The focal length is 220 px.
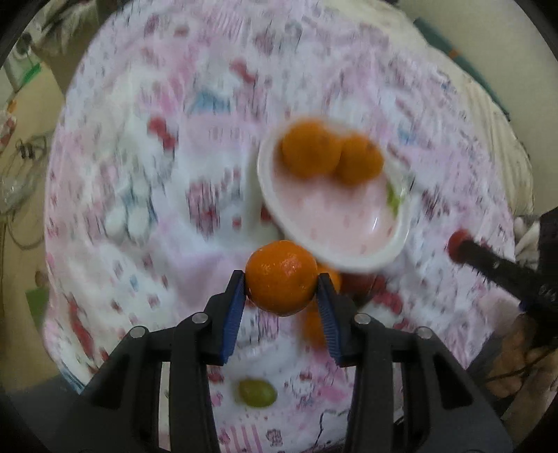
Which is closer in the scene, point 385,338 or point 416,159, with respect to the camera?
point 385,338

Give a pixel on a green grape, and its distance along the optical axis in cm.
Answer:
(257,393), 13.2 cm

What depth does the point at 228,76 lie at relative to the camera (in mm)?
237

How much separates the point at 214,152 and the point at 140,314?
0.164 metres

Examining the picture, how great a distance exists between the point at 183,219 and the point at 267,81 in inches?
8.71

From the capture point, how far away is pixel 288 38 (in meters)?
0.303

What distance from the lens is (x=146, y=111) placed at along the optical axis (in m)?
0.173

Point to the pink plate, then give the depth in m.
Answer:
(352, 223), 0.238 m

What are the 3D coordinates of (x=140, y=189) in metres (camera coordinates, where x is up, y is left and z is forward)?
(0.029, 0.120, 0.155)

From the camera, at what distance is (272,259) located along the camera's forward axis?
0.356 ft

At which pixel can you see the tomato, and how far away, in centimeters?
(457,243), 13.9 centimeters

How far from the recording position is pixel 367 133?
0.936ft

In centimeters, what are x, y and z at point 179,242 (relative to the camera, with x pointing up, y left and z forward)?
(-1.6, 8.4, 16.4)

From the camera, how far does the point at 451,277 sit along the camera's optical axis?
24.1cm

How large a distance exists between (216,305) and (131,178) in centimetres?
14.6

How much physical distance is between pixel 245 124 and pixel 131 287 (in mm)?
200

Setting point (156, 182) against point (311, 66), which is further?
point (311, 66)

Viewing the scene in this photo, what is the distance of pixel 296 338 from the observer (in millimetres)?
181

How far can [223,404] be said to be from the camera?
13.2 cm

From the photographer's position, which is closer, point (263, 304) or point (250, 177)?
point (263, 304)
